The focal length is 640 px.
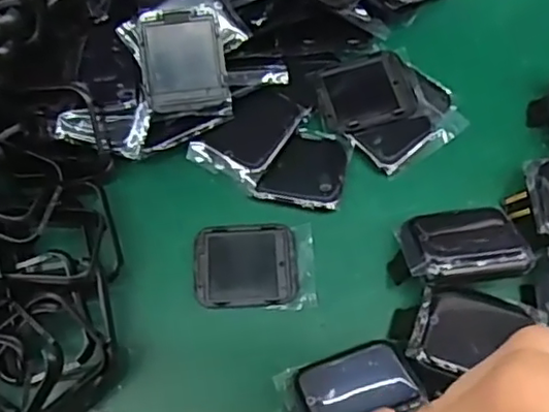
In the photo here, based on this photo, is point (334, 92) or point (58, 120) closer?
point (58, 120)

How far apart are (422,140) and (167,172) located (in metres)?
0.11

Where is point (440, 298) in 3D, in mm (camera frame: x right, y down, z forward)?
(61, 34, 234)

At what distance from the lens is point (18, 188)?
26.0cm

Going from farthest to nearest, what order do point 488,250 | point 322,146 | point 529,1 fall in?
point 529,1, point 322,146, point 488,250

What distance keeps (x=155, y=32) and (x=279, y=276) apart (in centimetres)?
10.8

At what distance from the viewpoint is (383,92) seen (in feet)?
0.90

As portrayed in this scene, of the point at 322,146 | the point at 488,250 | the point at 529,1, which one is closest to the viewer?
the point at 488,250

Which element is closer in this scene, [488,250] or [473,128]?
[488,250]

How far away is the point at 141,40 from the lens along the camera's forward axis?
25.3 cm

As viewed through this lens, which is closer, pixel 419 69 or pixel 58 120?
pixel 58 120

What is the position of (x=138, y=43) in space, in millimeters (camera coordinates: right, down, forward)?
(-54, -65, 253)

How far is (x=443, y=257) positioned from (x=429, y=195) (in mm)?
40

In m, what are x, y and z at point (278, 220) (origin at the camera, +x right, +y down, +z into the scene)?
(0.001, 0.006, 0.259)

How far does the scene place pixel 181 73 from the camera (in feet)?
0.83

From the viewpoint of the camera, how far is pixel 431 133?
10.63 inches

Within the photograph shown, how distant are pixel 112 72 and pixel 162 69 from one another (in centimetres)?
2.0

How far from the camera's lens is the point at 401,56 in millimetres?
280

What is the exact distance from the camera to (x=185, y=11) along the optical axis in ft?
0.83

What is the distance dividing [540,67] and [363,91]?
85 mm

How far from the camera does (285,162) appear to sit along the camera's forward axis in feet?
0.87

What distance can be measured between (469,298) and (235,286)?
8.9 cm

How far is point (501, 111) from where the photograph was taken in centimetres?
27.9
